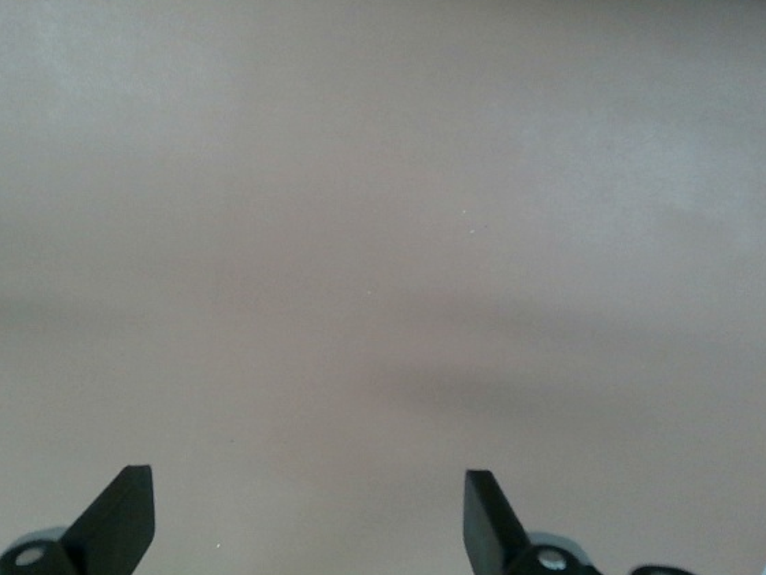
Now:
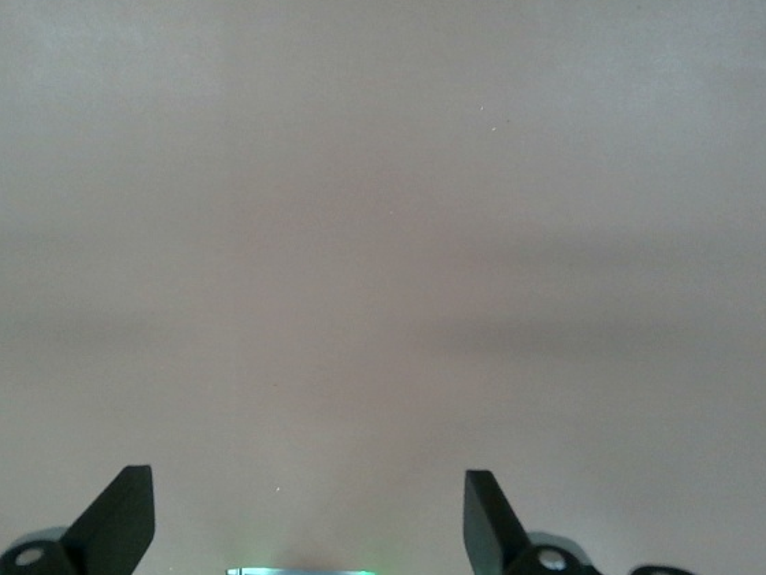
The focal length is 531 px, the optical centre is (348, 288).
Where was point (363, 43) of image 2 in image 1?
[365, 137]
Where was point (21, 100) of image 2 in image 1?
[31, 135]
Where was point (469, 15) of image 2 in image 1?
[463, 129]
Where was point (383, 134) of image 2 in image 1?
[372, 221]
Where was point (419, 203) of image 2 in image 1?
[395, 287]
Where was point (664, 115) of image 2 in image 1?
[621, 242]
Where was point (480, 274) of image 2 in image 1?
[443, 360]
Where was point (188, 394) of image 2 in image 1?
[143, 440]
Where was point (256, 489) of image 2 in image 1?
[196, 542]
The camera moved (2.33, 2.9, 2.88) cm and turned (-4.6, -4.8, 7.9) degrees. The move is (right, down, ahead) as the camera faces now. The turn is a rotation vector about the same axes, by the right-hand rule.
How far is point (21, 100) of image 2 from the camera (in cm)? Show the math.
Same point in image 1: (31, 135)
Lens distortion: small
Without the rotation = (31, 135) rotated by (4.6, 4.8, -7.9) degrees = (62, 138)
Parallax in x = 62 - 21 = 41 px
Pixels from centre = 62 - 348 = -286 px
Depth = (focal length * move right - pixels from centre * move ahead) / parallax = (531 * 2.33 - (-286) * 2.88) / 41 = (1237.23 - (-823.68)) / 41 = 2060.91 / 41 = 50.3 cm
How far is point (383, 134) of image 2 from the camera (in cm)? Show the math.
Same point in image 1: (372, 221)
Lens distortion: small
Without the rotation = (372, 221) rotated by (4.6, 4.8, -7.9) degrees = (405, 171)
Parallax in y = 171 - 134 = 37 px
Pixels from centre = 171 - 288 = -117 px
Depth = (focal length * move down - pixels from centre * move ahead) / parallax = (531 * 2.9 - (-117) * 2.88) / 37 = (1539.9 - (-336.96)) / 37 = 1876.86 / 37 = 50.7 cm
